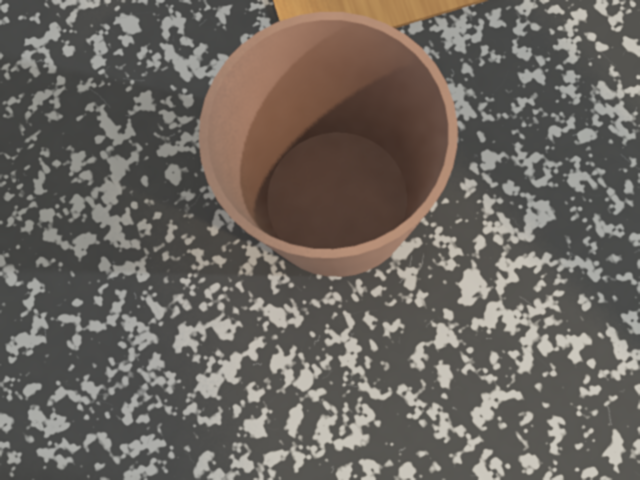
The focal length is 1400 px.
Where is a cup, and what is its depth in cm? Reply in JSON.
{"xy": [328, 139], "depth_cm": 56.0}
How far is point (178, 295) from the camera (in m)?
0.552
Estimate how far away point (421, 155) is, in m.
0.519
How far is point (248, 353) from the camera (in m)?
0.545
